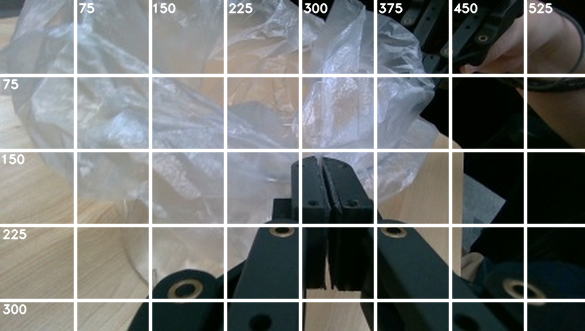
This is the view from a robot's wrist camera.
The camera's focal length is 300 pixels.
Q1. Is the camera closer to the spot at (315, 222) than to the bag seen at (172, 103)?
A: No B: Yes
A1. B: Yes

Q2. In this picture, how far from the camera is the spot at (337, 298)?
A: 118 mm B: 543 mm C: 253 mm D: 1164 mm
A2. C: 253 mm

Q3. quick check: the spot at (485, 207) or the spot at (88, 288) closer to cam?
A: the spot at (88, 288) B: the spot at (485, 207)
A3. A: the spot at (88, 288)

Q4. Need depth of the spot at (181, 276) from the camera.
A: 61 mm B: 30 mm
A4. A: 61 mm

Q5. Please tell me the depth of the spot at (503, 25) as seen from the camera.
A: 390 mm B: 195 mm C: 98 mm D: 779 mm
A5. B: 195 mm

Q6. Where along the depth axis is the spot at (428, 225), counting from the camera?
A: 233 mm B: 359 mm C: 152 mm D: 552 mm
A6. B: 359 mm

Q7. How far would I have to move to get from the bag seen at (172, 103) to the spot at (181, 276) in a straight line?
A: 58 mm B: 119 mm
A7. B: 119 mm

